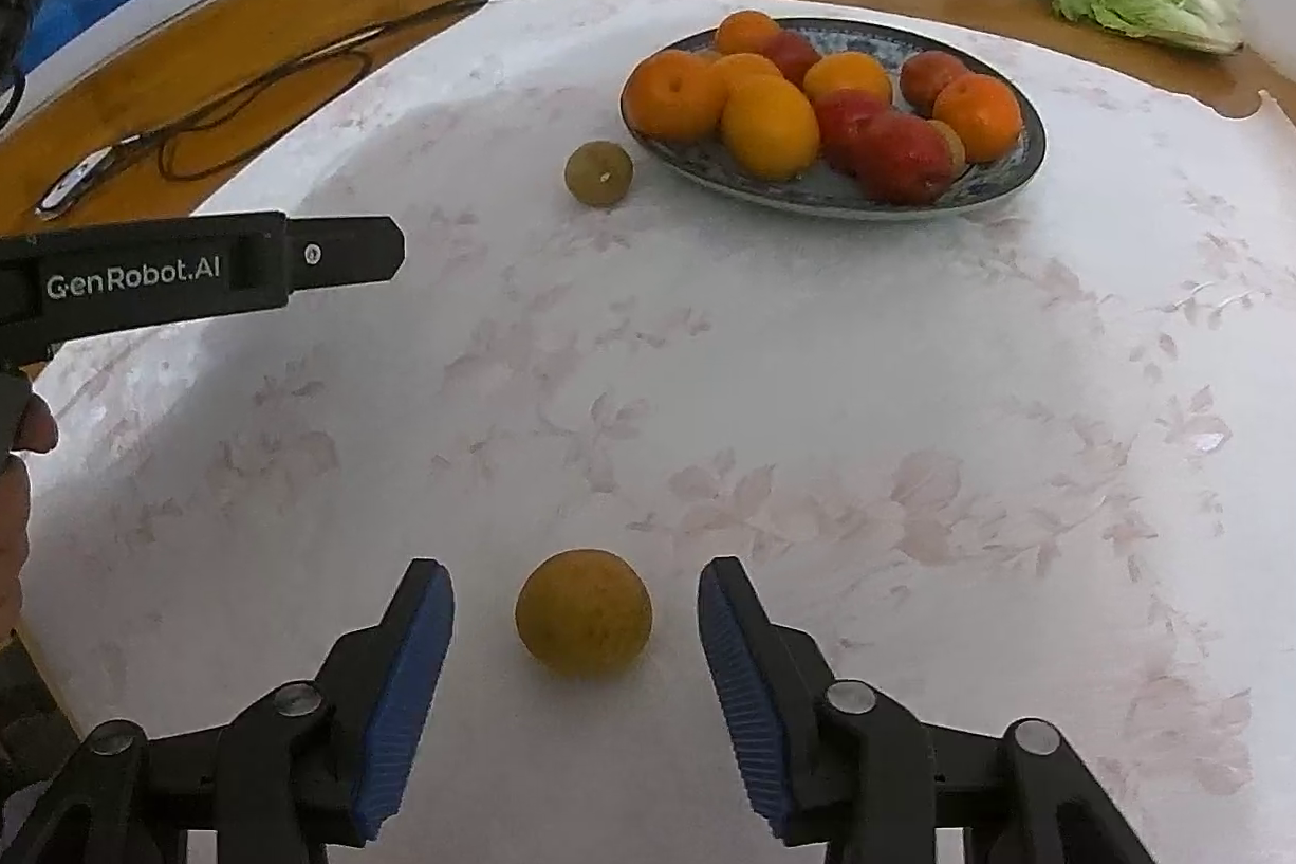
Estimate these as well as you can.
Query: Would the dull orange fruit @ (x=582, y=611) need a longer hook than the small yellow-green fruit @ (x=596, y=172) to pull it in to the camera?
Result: no
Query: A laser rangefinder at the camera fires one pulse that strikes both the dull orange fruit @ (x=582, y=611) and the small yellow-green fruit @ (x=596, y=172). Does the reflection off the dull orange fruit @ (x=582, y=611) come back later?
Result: no
